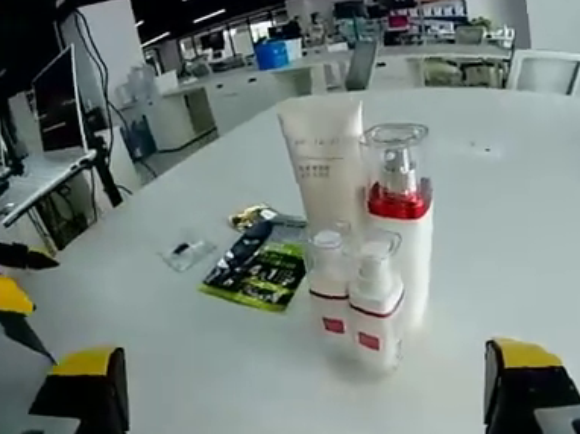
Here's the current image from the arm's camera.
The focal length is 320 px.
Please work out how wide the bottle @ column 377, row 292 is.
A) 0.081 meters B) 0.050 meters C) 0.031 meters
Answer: C) 0.031 meters
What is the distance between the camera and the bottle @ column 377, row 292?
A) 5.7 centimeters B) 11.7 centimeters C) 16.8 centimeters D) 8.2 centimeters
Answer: C) 16.8 centimeters
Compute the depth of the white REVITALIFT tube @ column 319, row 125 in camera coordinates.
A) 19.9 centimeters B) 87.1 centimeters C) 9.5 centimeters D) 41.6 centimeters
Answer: A) 19.9 centimeters
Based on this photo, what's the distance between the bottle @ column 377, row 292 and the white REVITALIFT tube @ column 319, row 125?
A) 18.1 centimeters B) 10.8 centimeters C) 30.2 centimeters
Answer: B) 10.8 centimeters
